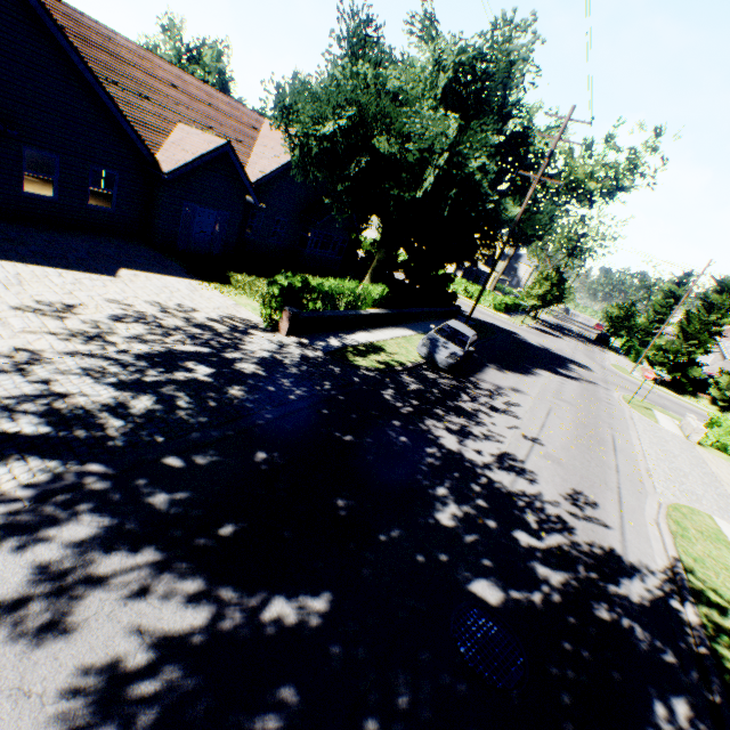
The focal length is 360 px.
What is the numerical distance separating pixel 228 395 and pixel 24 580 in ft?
15.2

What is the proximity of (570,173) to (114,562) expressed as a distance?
155 ft

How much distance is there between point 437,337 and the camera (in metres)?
15.9

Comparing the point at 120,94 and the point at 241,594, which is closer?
the point at 241,594

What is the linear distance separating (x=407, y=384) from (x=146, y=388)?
7981 millimetres

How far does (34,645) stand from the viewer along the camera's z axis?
348cm

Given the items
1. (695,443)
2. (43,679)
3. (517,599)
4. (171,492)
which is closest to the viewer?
(43,679)

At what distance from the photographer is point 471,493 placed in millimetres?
8328

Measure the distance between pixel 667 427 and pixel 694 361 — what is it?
817 inches

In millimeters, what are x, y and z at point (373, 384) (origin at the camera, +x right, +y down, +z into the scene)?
(274, 640, 11695)

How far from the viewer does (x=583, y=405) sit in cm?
1897

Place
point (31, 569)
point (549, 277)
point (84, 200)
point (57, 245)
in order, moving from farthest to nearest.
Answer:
point (549, 277) → point (84, 200) → point (57, 245) → point (31, 569)

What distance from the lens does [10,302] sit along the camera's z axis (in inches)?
334

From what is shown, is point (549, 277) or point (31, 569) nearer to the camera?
point (31, 569)

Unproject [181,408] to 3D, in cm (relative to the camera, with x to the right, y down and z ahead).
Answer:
(-362, 87, 723)

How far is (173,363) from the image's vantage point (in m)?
8.62

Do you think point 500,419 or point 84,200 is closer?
point 500,419

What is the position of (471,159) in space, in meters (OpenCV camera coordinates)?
(4.50, -8.69, 15.40)

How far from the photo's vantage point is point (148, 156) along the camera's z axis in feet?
50.2

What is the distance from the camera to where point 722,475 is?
55.4 ft

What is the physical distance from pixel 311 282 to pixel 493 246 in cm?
1317

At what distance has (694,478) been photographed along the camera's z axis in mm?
14789

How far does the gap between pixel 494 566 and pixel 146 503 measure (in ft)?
19.2
